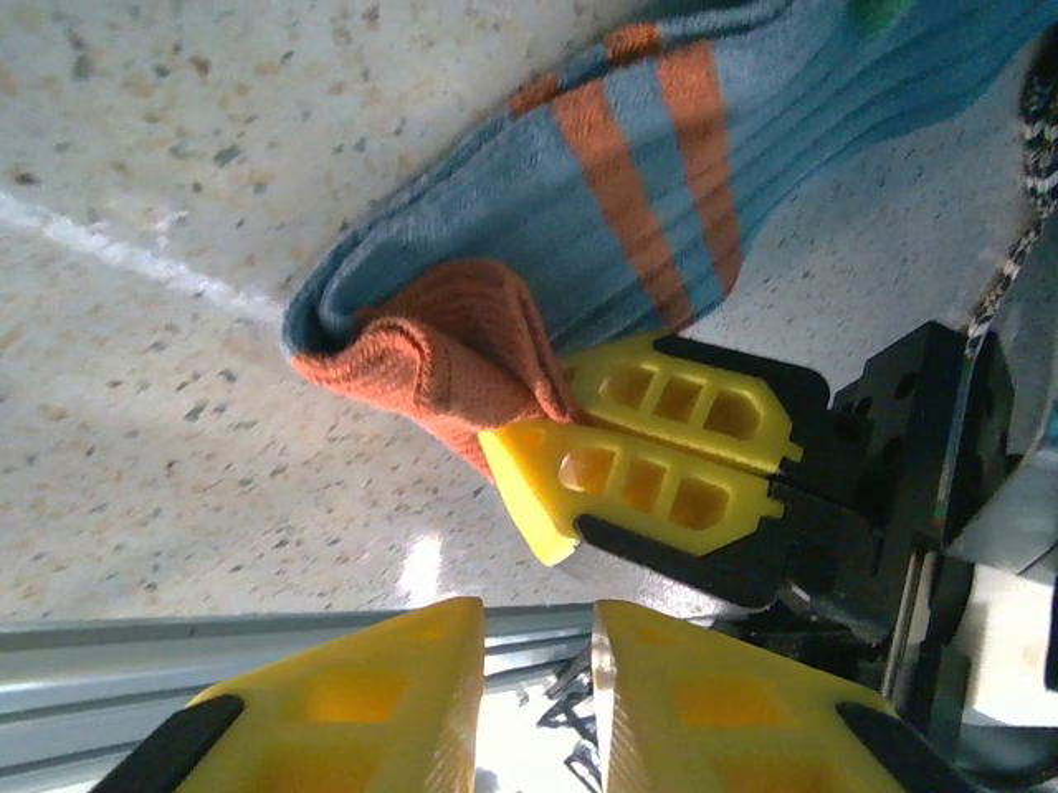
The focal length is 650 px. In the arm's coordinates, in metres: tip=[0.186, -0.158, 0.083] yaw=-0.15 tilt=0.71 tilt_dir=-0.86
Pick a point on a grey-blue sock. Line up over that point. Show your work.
Grey-blue sock: pixel (662, 149)
Where the gripper would land: (392, 404)
Error right in the image ≈ 0.068 m
Error up in the image ≈ 0.023 m
Image right, in the arm's axes = (cos(yaw), sin(yaw)) = (cos(-0.15), sin(-0.15)) = (0.989, -0.149)
Image up, in the arm's axes = (-sin(yaw), cos(yaw)) = (0.149, 0.989)
Move = error right * image right + error up * image up = 0.068 * (0.989, -0.149) + 0.023 * (0.149, 0.989) = (0.071, 0.013) m
Target = tip + move = (0.186, -0.158) + (0.071, 0.013) = (0.257, -0.145) m
Length of the move = sqrt(0.071^2 + 0.013^2) = 0.072 m
Lined up to begin with (within 0.02 m)? 0.072 >= 0.02, so no
